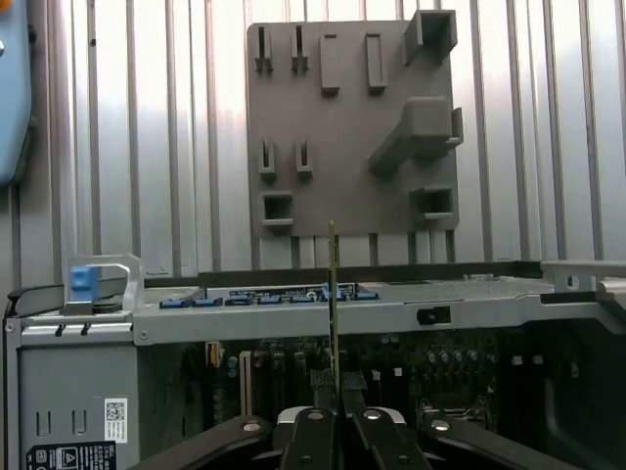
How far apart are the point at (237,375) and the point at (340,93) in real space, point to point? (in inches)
~11.6 inches
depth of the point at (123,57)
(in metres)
~0.392 metres
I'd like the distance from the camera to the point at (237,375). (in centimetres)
~36.4 centimetres
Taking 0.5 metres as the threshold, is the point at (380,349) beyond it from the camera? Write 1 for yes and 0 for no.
0
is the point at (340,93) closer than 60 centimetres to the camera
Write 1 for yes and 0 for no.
1
